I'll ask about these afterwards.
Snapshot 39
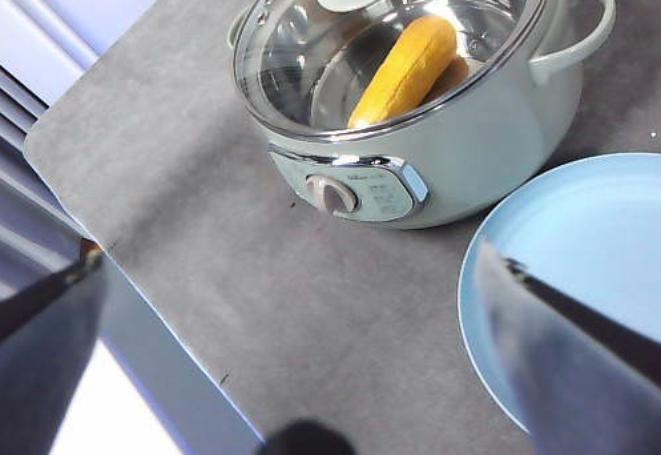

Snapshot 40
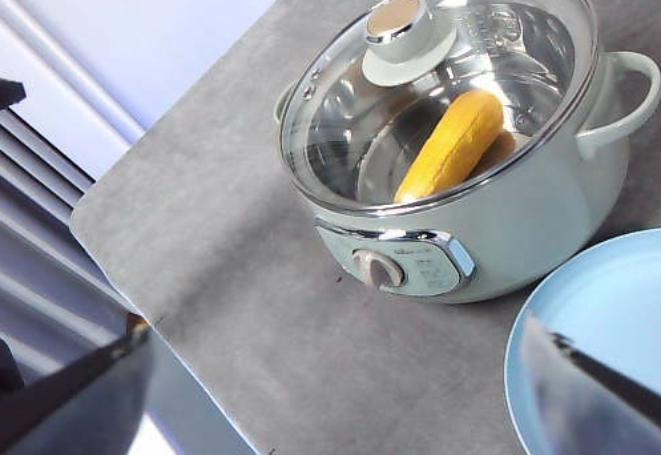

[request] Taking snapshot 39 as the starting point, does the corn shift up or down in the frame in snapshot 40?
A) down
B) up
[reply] A) down
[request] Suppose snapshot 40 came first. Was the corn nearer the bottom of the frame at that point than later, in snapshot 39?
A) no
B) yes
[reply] B) yes
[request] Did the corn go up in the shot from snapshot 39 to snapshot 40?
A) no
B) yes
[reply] A) no
